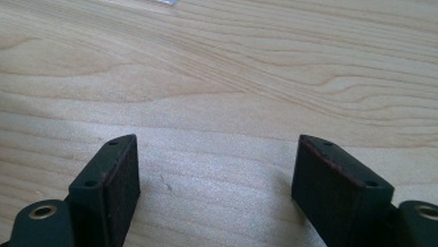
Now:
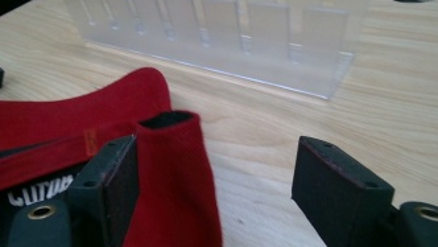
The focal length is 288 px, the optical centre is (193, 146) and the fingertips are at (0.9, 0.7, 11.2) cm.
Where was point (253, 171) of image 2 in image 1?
[65, 112]
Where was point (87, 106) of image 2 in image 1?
out of view
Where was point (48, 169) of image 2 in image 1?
out of view
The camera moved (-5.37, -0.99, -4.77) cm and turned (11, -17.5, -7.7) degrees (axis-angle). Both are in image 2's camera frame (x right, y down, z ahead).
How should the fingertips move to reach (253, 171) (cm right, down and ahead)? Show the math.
Same point in image 1: (65, 112)
Lens distortion: small
Corrected for the turn = (65, 112) rotated by (-11, 17.5, 7.7) degrees = (162, 158)
Disparity in x = 162 - 253 = -91 px
Pixels from centre = 162 - 193 = -31 px
Depth = (focal length * move right - pixels from centre * move ahead) / disparity = (288 * (-5.37) - (-31) * (-4.77)) / (-91) = (-1546.56 - 147.87) / (-91) = -1694.43 / (-91) = 18.6 cm
Right of the camera = (x - centre x) * depth / focal length = (253 - 193) * 18.6 / 288 = 3.9 cm
Down from the camera = (y - centre y) * depth / focal length = (171 - 146) * 18.6 / 288 = 1.6 cm
From the fingertips = (right, down, depth) - fingertips = (3.9, 1.6, 18.6) - (0.9, 0.7, 11.2) = (3.0, 0.9, 7.4) cm
Would closing now pinch that exact spot? no
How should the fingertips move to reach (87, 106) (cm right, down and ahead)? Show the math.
Same point in image 1: out of view, so can't triangulate
Estimated depth ≈ 24.2 cm
Right of the camera = (x - centre x) * depth / focal length = (87 - 193) * 24.2 / 288 = -8.9 cm
Down from the camera = (y - centre y) * depth / focal length = (106 - 146) * 24.2 / 288 = -3.4 cm
From the fingertips = (right, down, depth) - fingertips = (-8.9, -3.4, 24.2) - (0.9, 0.7, 11.2) = (-9.8, -4.1, 13.0) cm
Would closing now pinch that exact spot? no
